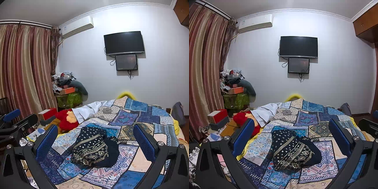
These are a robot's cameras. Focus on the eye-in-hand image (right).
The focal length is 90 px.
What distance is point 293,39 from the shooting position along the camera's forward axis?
4.926ft

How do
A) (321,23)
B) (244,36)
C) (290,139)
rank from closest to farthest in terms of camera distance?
(290,139) < (321,23) < (244,36)

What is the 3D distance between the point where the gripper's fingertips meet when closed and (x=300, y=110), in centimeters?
85.1

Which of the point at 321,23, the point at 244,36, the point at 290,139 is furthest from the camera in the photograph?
the point at 244,36

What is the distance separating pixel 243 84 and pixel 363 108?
2.900 metres

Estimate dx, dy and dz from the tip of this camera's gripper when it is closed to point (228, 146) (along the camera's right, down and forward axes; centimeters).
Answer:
(-6.2, 1.3, -7.1)

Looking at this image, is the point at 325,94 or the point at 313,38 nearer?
the point at 313,38

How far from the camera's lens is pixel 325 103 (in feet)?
5.744

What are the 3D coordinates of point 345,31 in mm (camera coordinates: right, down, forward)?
(1376, -1461, 1307)

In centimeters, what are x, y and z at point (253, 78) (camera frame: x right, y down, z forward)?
(-66.1, -33.1, 184.5)

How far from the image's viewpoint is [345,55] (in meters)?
1.453

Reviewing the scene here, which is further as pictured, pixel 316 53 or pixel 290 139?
pixel 316 53

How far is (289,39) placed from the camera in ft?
4.955

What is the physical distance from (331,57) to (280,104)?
4.571ft

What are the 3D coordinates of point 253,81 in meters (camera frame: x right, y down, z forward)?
(-0.662, -0.286, 1.856)

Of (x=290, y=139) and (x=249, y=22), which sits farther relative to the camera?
(x=249, y=22)

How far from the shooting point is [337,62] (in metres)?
1.516

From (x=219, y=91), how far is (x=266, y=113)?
129.4 centimetres

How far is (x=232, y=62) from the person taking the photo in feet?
6.006

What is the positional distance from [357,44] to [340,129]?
95.79 inches

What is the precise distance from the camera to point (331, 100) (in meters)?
1.714

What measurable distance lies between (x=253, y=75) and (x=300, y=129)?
1.574 metres

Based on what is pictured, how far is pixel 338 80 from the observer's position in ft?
5.252

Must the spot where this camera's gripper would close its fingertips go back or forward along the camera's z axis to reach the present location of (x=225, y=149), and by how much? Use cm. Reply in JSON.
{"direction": "back", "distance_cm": 7.8}

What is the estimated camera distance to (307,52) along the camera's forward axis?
59.85 inches

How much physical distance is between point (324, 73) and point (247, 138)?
1817 millimetres

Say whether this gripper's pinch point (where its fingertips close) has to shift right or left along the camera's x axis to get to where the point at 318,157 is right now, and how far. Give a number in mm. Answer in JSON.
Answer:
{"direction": "right", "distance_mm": 154}
